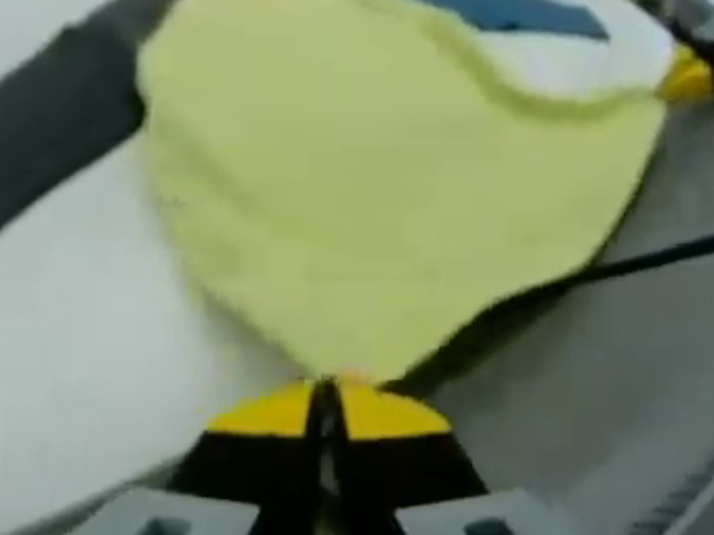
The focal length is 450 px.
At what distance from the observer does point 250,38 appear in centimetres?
30.8

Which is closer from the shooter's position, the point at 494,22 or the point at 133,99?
the point at 133,99

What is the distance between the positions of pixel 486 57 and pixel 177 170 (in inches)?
11.31

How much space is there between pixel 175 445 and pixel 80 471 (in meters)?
0.048

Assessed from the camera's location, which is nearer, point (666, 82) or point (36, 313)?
point (36, 313)

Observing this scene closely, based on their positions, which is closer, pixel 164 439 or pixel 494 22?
pixel 164 439

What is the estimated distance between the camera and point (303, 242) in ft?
0.780

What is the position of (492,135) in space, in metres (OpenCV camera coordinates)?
(0.104, -0.097, 0.318)

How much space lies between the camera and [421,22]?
37.5 cm

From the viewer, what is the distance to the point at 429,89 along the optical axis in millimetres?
332

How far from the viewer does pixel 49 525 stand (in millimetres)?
142

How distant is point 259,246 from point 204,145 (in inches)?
2.93

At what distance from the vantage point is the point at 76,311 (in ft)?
0.628

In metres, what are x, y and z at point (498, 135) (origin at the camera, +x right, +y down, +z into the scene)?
(0.110, -0.098, 0.319)

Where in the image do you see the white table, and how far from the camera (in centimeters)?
[11,338], 17.4 centimeters

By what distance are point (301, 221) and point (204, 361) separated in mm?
93

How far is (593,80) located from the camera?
1.387 feet

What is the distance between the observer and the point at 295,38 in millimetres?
321
